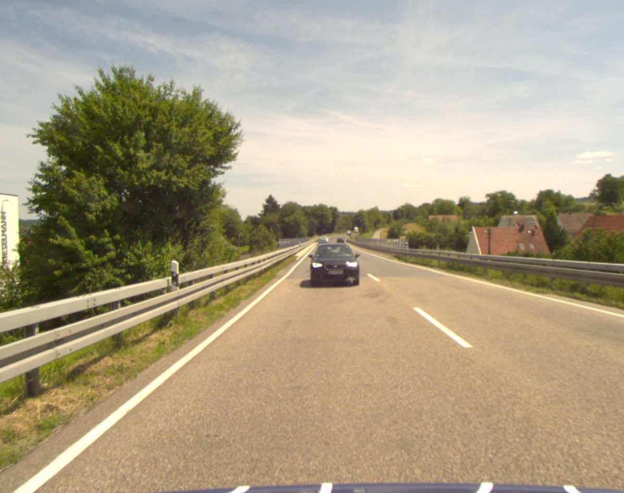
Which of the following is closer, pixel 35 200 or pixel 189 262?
pixel 35 200

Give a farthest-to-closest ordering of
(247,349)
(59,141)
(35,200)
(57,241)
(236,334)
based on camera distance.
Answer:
(59,141) > (35,200) > (57,241) > (236,334) > (247,349)

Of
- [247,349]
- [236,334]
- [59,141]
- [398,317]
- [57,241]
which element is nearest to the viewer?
[247,349]

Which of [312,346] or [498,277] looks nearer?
[312,346]

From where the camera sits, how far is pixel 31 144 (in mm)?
20298

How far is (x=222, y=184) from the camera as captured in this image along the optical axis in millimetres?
24152

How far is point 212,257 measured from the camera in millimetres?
23150

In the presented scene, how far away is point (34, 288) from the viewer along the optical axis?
19149mm

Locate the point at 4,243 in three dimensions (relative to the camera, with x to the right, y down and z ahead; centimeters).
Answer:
(-4033, -30, 6363)

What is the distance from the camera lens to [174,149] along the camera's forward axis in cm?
1983

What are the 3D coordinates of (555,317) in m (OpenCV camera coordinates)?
(5.11, 1.50, 9.72)

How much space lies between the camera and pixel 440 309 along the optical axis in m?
11.2

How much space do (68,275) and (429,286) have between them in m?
13.6

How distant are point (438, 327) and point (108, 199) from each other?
16.5 m

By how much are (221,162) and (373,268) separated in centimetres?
1033

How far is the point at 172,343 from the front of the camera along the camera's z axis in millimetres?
8082

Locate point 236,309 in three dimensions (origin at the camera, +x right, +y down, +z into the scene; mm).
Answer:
(-1869, 1576, 11874)

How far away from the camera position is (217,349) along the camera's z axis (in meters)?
7.62

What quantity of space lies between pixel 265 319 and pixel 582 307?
755 centimetres

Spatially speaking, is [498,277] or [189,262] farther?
[189,262]

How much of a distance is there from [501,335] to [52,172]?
16.4m

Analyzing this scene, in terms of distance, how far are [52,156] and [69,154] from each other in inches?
24.0

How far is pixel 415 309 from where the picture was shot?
11147 mm
